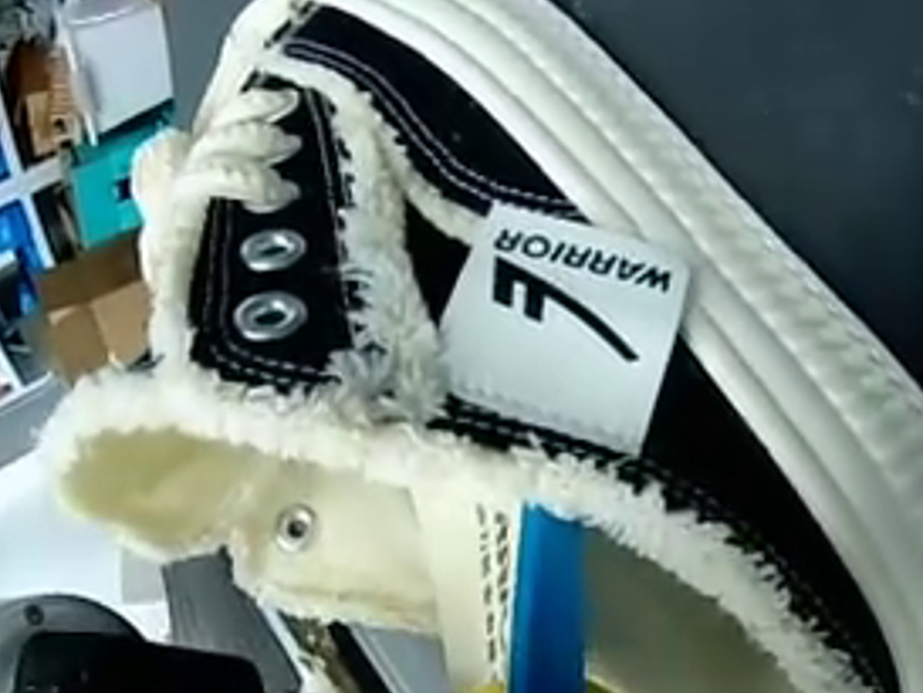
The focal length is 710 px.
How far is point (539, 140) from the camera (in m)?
0.12
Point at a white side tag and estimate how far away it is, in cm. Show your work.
Location: (566, 312)
Edges: (454, 293), (668, 357)
Span in pixels = sqrt((668 - 454)**2 + (357 - 293)**2) = 223 px
Actual span ~ 3.3 cm
Distance from the camera = focal length * actual span / span in pixels = 710 * 3.3 / 223 = 10.5 cm
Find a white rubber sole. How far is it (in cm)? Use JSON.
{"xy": [823, 393], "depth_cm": 10.1}
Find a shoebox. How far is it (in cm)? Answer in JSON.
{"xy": [92, 295], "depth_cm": 165.7}
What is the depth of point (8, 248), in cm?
202.2
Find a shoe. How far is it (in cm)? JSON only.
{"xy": [431, 228], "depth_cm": 12.0}
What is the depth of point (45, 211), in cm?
207.3
